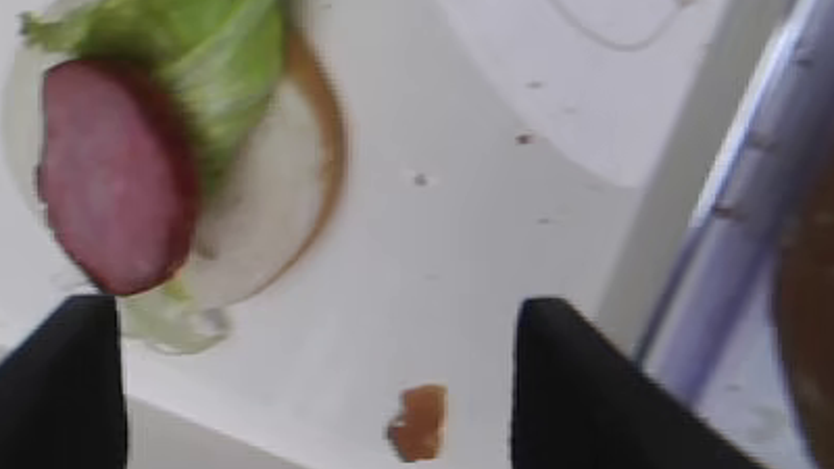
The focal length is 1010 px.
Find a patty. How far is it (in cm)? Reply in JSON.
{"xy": [117, 174], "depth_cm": 23.9}
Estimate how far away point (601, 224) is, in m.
0.247
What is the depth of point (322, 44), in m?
0.253
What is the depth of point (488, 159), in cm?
25.0
